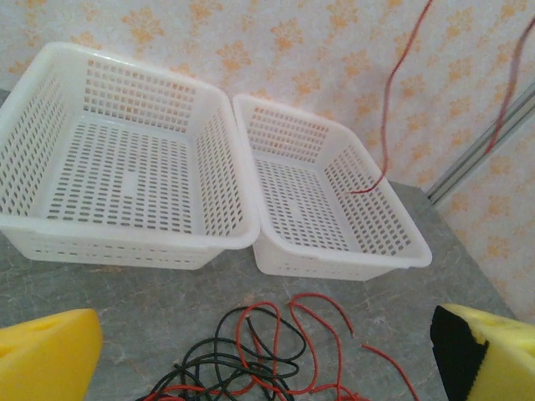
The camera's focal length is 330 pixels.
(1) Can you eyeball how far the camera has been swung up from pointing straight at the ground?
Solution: 53 deg
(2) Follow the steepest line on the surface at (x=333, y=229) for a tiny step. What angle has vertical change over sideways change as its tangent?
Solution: 0 deg
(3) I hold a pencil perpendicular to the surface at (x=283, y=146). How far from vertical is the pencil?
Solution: 78 deg
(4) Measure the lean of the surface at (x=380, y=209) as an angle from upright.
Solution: 13 deg
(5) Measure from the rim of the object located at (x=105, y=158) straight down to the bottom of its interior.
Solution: 10 centimetres
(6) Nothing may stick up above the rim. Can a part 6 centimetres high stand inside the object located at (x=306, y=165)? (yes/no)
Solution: yes
